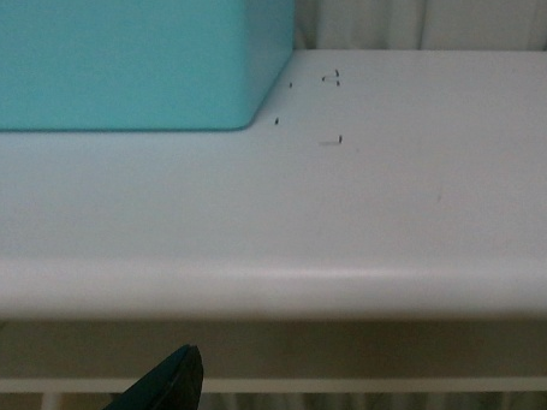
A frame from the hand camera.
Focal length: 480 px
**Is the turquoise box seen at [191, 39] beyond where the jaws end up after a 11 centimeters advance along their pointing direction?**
yep

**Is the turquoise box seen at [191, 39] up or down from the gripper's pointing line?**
up

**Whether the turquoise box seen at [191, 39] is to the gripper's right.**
nope

